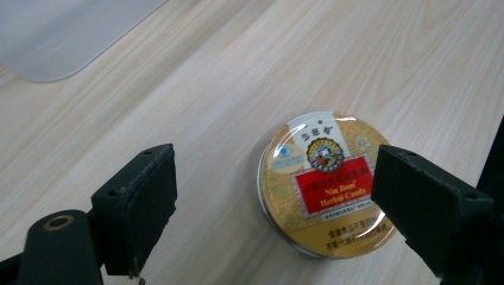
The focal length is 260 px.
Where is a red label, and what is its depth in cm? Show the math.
Position in the image: (329, 190)
Endpoints: (332, 172), (341, 204)
Size in the image = √((341 - 332)² + (204 - 172)²) = 33 px
True size ≈ 1.5 cm
Depth = focal length · true size / size in the image = 260 · 1.5 / 33 = 11.8 cm
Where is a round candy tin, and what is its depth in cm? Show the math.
Position in the image: (322, 211)
Endpoints: (317, 112), (331, 257)
Size in the image = √((331 - 317)² + (257 - 112)²) = 146 px
True size ≈ 6.8 cm
Depth = focal length · true size / size in the image = 260 · 6.8 / 146 = 12.1 cm
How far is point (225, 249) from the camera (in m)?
0.131
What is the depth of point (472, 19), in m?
0.195
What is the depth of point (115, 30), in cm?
17.3
